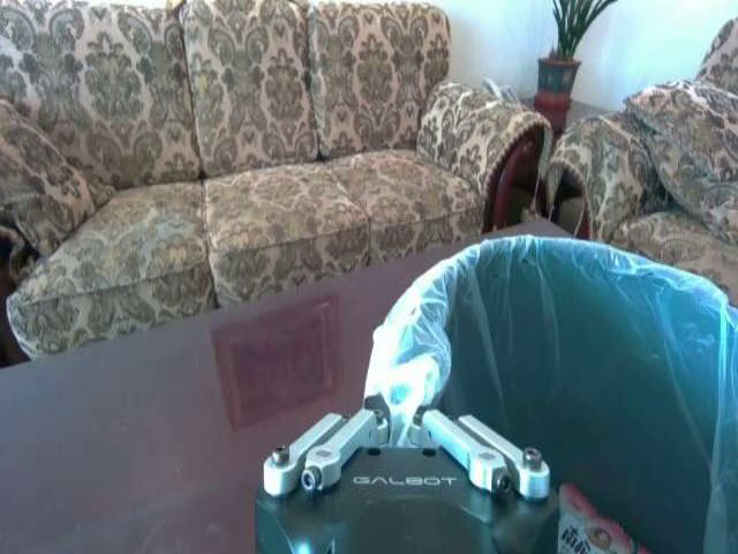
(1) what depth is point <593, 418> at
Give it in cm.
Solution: 33 cm
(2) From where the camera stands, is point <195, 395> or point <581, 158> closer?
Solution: point <195, 395>
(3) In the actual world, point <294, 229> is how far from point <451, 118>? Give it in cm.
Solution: 94 cm
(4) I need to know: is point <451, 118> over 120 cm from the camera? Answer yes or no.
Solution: yes
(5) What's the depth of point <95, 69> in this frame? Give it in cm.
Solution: 142 cm
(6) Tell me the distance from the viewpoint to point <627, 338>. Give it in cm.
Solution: 30 cm
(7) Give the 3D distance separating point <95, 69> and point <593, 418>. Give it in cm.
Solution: 180 cm
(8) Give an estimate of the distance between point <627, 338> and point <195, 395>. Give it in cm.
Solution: 69 cm
